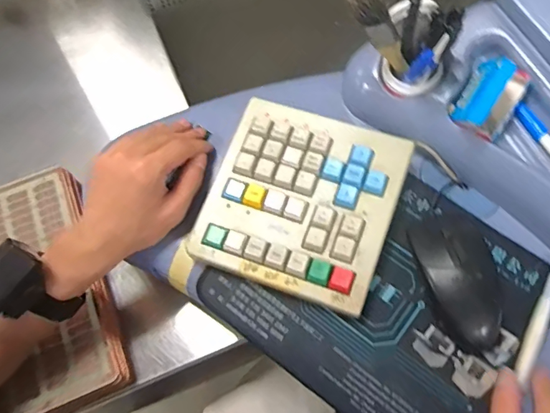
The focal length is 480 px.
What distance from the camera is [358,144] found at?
418 millimetres

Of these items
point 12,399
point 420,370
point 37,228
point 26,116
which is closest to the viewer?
point 420,370

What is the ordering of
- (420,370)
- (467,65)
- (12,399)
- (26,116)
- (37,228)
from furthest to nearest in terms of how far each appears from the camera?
1. (26,116)
2. (37,228)
3. (12,399)
4. (467,65)
5. (420,370)

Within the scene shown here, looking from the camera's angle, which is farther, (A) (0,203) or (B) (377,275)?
(A) (0,203)

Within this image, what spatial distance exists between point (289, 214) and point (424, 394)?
0.586 feet

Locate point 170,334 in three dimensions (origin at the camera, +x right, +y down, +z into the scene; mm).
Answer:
(-113, 138, 522)

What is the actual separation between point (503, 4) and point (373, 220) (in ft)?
0.747

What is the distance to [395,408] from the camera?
367 mm

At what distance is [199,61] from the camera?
0.956 m

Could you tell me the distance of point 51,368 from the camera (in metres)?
0.480

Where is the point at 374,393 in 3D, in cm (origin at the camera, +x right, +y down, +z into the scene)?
(7.9, 14.8, 37.3)

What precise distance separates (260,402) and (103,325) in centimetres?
21.8

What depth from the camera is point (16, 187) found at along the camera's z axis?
55.6 cm

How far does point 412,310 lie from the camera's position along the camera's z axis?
39.1cm

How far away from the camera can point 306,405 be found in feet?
1.960

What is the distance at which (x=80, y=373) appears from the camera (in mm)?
470

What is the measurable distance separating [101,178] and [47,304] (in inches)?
4.58

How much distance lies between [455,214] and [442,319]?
95mm

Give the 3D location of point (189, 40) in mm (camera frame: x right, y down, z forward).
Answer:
(-163, -319, 924)

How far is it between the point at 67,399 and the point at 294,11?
2.580 ft

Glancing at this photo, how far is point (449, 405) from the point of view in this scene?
361 mm

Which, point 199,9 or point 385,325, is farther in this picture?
point 199,9

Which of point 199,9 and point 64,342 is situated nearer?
point 64,342
